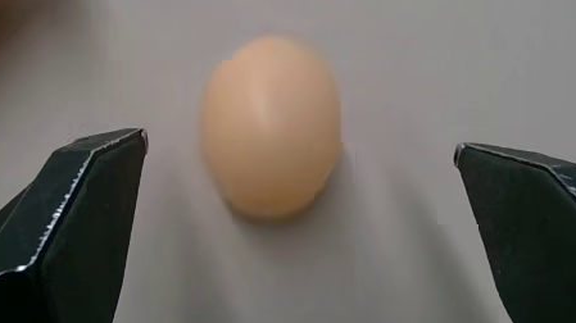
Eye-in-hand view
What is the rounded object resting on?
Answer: It is resting on a plain, light grey surface.
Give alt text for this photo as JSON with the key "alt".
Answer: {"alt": "A smooth, pale orange, egg-like object on a light grey surface between two dark gripper fingers"}
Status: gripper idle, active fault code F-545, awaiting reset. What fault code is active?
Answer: The active fault code is F-545.
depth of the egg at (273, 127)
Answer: about 12.6 centimetres
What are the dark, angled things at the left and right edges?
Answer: They look like the fingers of a gripper.
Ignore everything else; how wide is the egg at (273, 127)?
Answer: about 3.9 centimetres
